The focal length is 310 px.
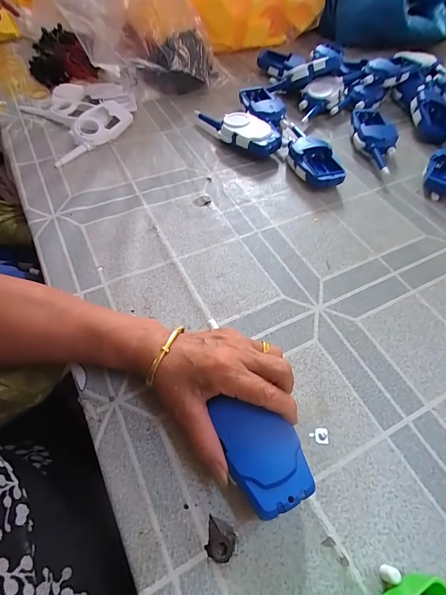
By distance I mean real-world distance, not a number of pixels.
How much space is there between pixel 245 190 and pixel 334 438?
32.9cm

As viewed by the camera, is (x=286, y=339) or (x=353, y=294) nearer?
(x=286, y=339)

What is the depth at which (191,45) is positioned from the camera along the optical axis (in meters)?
0.47

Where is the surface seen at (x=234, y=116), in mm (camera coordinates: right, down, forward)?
(18, -275, 478)

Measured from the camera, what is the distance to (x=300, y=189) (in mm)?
456

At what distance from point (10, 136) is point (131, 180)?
0.683ft

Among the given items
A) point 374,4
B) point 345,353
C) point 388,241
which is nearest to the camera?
point 345,353

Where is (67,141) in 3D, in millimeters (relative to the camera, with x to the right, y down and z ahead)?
(-235, -234, 471)

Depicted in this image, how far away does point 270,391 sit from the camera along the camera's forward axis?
0.792 feet

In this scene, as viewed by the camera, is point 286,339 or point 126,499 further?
point 286,339

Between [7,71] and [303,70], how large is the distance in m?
0.52

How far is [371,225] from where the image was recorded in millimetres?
412

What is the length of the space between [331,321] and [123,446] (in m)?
0.24

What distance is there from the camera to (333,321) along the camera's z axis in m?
0.34

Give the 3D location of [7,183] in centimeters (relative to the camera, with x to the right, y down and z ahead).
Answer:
(-75.5, -39.7, 109.3)

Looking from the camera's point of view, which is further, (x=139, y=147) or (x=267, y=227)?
(x=139, y=147)

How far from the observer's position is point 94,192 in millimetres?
428

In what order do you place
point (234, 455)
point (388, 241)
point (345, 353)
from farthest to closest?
point (388, 241) → point (345, 353) → point (234, 455)

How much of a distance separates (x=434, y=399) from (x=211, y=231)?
30.3 centimetres

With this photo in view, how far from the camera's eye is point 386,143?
1.505ft

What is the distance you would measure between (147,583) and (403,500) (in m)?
0.21

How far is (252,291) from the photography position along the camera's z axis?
36.0cm

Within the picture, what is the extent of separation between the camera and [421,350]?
0.32 meters
